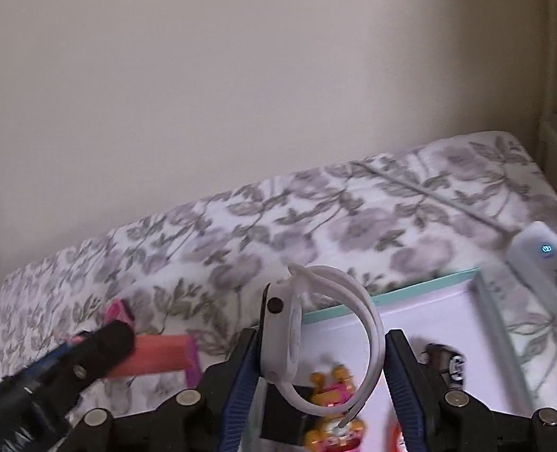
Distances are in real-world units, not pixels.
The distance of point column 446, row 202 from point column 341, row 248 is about 5.3 inches.
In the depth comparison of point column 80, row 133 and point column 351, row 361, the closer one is point column 351, row 361.
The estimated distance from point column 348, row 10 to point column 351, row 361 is 15.2 inches.
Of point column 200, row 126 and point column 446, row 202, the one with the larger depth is point column 200, row 126.
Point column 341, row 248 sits 13.8 inches from the camera.
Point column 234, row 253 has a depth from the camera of 16.0 inches.
